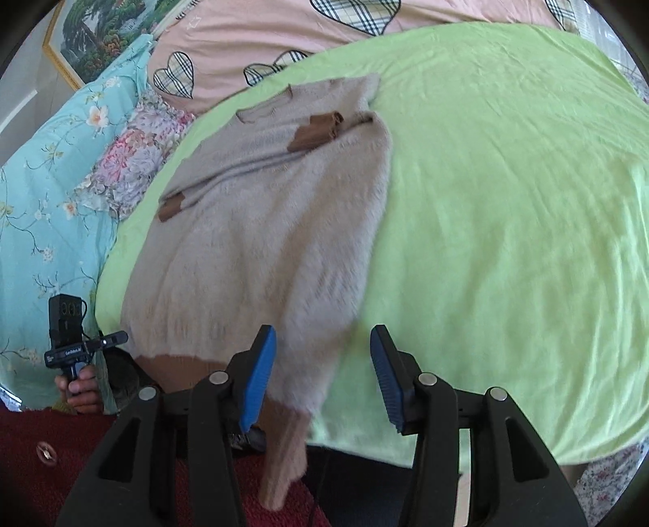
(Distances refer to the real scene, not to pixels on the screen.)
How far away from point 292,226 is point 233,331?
4.03 inches

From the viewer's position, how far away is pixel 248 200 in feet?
0.89

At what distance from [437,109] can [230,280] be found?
11.40 inches

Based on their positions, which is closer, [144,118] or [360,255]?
[360,255]

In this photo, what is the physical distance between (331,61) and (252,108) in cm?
21.7

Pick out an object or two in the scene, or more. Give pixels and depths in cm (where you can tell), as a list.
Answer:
- turquoise floral cover (45, 183)
- green sheet (507, 203): 12.7 cm

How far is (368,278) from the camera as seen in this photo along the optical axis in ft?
0.49

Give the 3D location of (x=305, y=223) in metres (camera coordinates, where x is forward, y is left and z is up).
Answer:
(0.198, 0.013, 0.036)

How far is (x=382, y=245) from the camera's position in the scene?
0.16 m

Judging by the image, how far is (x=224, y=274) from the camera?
0.771ft

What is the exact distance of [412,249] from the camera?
0.477 feet

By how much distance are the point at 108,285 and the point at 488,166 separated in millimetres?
696

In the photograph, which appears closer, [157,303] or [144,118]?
[157,303]

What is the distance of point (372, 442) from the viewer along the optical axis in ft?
0.37

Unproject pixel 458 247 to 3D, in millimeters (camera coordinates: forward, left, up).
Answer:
(130, -79, 12)

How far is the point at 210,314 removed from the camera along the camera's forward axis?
0.22m

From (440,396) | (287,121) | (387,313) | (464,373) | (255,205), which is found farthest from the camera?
(287,121)

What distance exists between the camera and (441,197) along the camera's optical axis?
155mm
